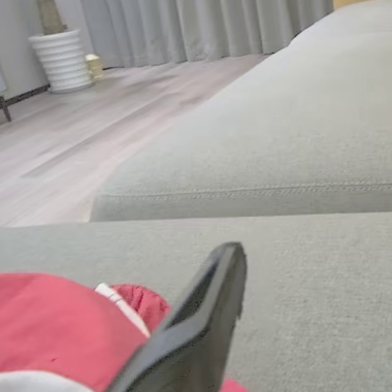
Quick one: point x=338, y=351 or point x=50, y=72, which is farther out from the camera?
Point x=50, y=72
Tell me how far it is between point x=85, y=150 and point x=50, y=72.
Approx. 5.5 feet
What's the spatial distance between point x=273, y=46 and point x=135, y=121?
Approx. 5.5 feet
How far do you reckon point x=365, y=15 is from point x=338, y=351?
Approx. 6.5 feet
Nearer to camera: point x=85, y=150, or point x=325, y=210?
Point x=325, y=210
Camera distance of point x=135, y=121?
Approx. 8.6 feet
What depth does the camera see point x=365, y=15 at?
Approx. 6.5 feet
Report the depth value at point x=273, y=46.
Approx. 12.6 feet
